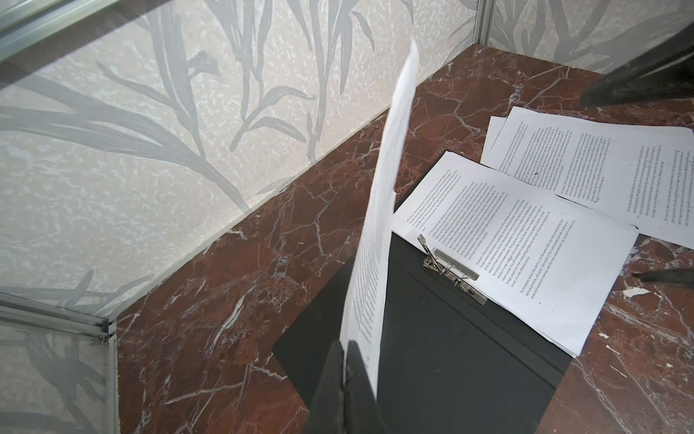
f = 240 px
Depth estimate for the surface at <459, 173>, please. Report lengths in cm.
Around 47.7 centimetres.

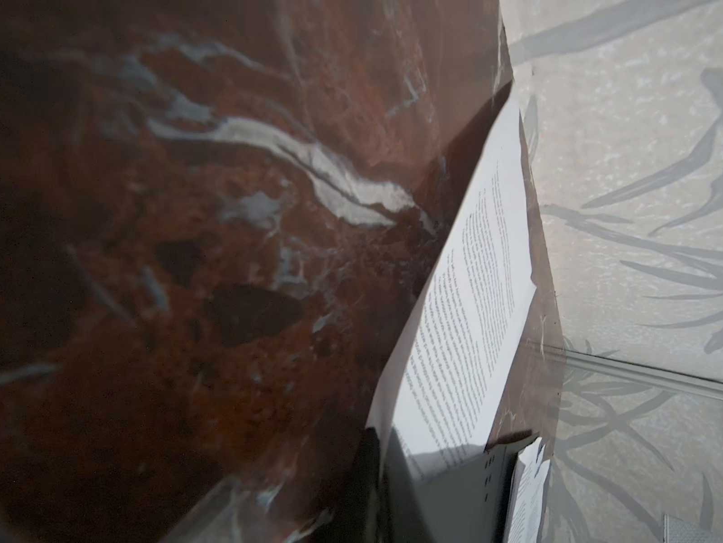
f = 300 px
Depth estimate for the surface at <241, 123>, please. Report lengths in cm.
Around 7.5 centimetres.

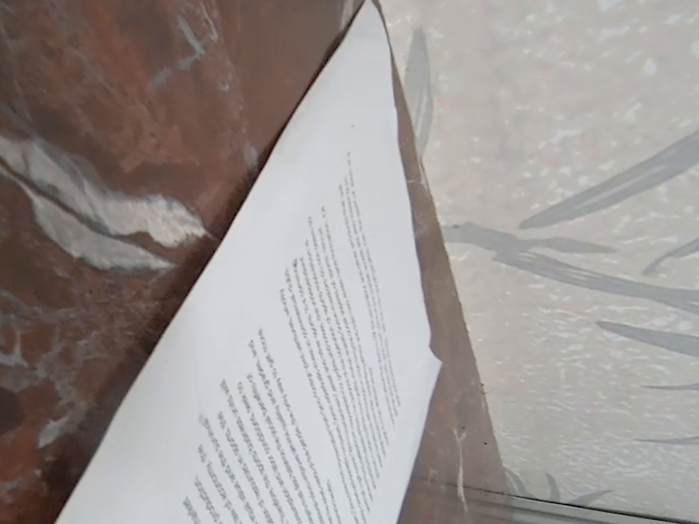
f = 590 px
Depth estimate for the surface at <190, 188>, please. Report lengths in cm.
Around 15.0 centimetres.

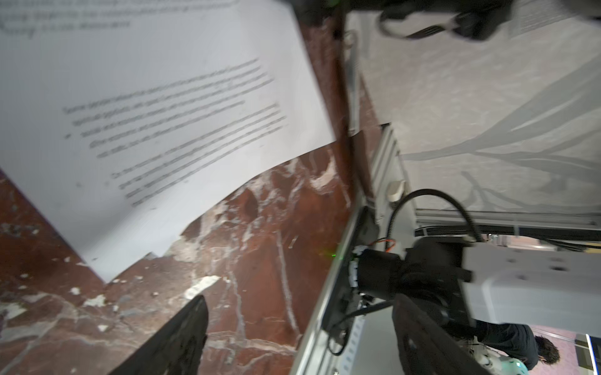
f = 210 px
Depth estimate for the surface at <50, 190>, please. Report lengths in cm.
Around 11.0 centimetres.

